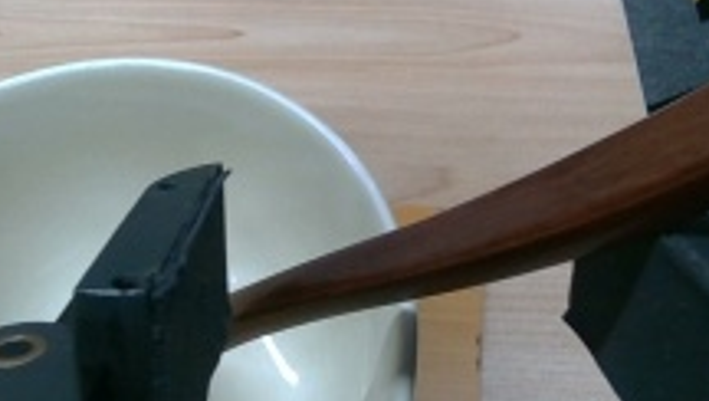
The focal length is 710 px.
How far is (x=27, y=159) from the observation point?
157mm

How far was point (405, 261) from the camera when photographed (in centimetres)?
8.8

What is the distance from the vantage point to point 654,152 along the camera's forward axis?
0.072 m

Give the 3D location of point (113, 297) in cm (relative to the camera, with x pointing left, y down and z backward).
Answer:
(2.4, 1.0, -7.2)

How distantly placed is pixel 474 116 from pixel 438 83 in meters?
0.018

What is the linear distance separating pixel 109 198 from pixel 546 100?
13.9cm

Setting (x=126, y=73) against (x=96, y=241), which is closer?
(x=126, y=73)

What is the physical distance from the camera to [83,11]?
26.2 cm

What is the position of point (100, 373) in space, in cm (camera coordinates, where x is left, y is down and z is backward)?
(2.6, 1.8, -7.4)

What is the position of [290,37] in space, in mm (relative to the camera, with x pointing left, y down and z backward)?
(23, -58, -250)

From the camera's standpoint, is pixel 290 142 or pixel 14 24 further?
pixel 14 24

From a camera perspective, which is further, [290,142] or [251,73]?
[251,73]

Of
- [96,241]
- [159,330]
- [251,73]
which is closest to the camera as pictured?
[159,330]

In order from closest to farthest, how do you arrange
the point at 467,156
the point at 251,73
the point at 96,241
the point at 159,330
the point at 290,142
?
1. the point at 159,330
2. the point at 290,142
3. the point at 96,241
4. the point at 467,156
5. the point at 251,73

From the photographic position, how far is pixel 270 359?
17.5 centimetres

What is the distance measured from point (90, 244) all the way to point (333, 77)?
0.330 feet

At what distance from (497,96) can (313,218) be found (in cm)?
10.4

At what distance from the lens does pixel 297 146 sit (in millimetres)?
145

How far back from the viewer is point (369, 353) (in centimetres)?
14.1

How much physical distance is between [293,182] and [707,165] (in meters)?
0.096

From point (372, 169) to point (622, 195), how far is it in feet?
0.481

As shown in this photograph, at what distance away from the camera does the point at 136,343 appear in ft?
0.239

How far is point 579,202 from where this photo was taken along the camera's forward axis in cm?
7.6
